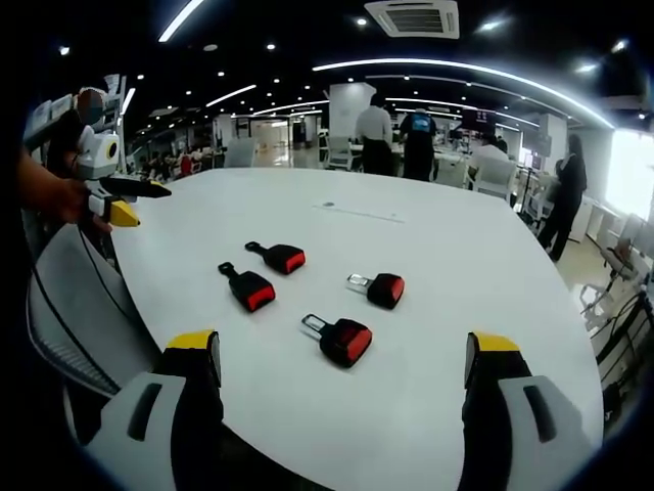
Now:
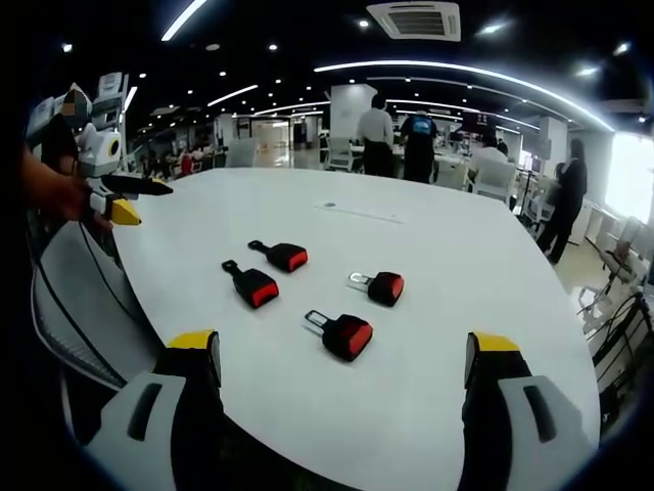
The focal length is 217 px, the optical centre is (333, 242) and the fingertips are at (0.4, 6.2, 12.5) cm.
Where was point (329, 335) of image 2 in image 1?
[327, 340]
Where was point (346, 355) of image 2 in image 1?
[345, 361]
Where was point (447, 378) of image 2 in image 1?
[447, 380]
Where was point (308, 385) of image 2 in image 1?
[305, 391]
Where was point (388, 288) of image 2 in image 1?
[388, 291]
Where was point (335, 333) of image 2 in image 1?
[333, 339]
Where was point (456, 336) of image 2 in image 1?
[456, 337]
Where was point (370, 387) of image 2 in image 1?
[369, 393]
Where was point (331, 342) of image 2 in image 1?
[329, 347]
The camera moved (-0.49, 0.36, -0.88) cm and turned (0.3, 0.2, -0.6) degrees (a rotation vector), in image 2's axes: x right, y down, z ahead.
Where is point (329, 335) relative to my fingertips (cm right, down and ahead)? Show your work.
Match in image 1: (327, 340)
Lens distortion: small
Without the rotation = (327, 340) rotated by (-0.3, -0.2, 0.6) degrees = (325, 341)
Parallax in y = 341 - 335 = 6 px, too small to triangulate
Depth by eye: about 25.0 cm
Right of the camera: about -0.5 cm
Down from the camera: about 11.4 cm
From the fingertips = (right, down, depth) - fingertips = (-0.5, 11.4, 25.0) - (0.4, 6.2, 12.5) = (-0.9, 5.2, 12.5) cm
Between the fingers? no
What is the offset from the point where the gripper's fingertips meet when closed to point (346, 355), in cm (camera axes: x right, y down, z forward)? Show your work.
Match in image 1: (345, 361)
Lens distortion: too large to triangulate
Depth by eye: about 23.3 cm
Right of the camera: about 1.6 cm
Down from the camera: about 13.5 cm
From the fingertips = (right, down, depth) - fingertips = (1.6, 13.5, 23.3) - (0.4, 6.2, 12.5) = (1.2, 7.3, 10.8) cm
Between the fingers? no
